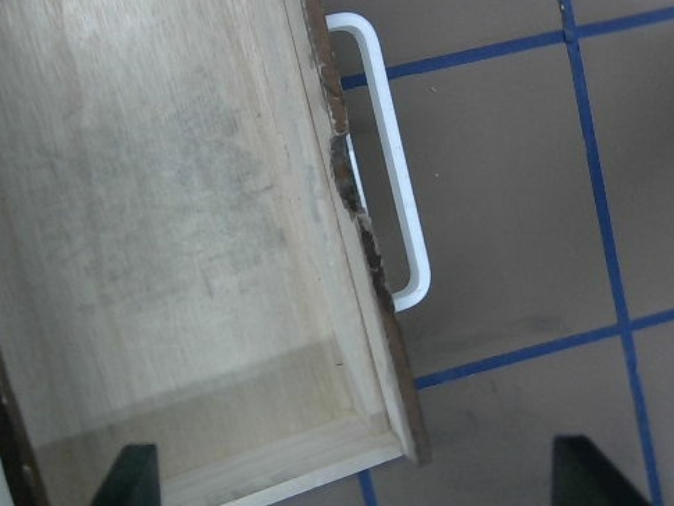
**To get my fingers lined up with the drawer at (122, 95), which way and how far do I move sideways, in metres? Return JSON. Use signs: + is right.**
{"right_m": -0.111}

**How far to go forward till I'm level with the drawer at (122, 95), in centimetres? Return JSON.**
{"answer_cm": 20.0}

